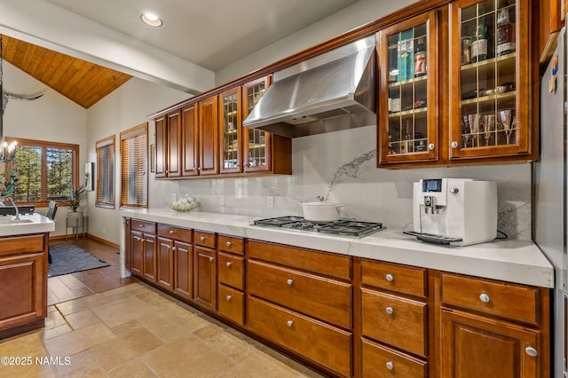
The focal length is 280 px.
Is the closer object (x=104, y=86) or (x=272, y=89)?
(x=272, y=89)

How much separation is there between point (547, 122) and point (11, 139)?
28.9ft

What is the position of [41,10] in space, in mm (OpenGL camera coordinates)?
(-2196, 1618, -2510)

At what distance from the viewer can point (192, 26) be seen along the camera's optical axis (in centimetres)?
285

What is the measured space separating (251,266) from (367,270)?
996 mm

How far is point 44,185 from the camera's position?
680 cm

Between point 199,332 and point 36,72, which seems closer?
point 199,332

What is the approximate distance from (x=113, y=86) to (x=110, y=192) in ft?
7.67

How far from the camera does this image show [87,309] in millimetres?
2926

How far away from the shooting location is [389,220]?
2158 mm

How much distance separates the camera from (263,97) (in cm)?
241

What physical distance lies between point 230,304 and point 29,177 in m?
7.06

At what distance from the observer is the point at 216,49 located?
10.8ft

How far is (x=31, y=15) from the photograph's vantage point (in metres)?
2.47

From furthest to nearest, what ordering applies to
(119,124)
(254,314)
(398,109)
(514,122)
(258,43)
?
(119,124) > (258,43) > (254,314) > (398,109) > (514,122)

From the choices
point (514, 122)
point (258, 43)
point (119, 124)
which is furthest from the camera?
point (119, 124)

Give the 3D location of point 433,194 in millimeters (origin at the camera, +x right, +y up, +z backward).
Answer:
(851, -33, -1579)

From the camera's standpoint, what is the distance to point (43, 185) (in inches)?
267

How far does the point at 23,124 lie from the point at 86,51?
542 centimetres

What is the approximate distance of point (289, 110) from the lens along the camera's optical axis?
2.05 meters

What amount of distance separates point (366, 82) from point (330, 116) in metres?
0.57

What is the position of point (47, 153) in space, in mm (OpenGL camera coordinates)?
(-5787, 858, -6789)

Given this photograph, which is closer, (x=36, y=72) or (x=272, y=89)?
(x=272, y=89)
